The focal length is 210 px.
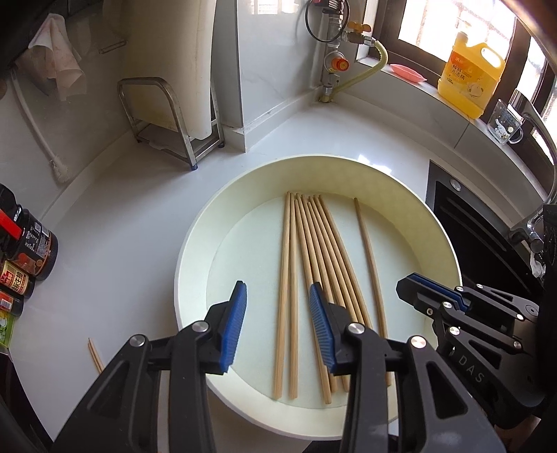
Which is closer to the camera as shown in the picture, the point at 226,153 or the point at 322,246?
the point at 322,246

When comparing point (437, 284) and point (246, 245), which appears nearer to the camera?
point (437, 284)

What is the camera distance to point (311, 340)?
19.1cm

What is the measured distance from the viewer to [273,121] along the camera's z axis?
0.377m

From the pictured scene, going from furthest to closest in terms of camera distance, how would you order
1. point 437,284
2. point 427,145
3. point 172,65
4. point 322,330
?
1. point 427,145
2. point 172,65
3. point 437,284
4. point 322,330

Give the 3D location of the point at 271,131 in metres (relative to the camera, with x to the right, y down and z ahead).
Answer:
(-0.013, -0.201, 0.389)

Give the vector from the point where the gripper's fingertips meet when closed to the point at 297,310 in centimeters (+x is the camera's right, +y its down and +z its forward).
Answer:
(1.9, 4.1, 7.3)

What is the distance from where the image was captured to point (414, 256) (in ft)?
0.786

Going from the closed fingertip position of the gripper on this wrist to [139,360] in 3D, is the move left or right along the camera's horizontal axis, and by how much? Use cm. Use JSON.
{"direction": "left", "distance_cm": 4.9}

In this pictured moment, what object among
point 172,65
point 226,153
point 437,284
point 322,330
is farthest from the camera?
point 226,153

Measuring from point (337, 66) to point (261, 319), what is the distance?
1.595ft

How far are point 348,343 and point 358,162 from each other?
221mm

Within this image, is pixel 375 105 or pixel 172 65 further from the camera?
pixel 375 105

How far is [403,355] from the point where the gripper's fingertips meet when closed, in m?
0.085

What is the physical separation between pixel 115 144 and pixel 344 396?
579 millimetres

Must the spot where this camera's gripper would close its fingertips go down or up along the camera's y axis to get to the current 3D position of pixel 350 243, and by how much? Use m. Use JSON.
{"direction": "up", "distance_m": 0.023}

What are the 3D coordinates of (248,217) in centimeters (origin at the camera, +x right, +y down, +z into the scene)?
(-3.6, -2.0, 25.7)

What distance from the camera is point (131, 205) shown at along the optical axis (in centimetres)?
29.6

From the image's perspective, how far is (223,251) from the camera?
23.5cm

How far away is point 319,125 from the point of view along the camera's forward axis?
16.34 inches

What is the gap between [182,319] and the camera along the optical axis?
0.476 feet

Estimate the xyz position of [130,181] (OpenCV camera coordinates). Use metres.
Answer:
(-0.276, -0.098, 0.322)

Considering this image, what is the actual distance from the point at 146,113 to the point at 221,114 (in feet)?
0.475

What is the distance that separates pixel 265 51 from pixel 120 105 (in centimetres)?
31.1

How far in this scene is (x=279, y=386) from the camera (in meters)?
0.166

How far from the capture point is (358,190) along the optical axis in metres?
0.266

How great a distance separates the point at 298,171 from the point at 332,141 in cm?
19.1
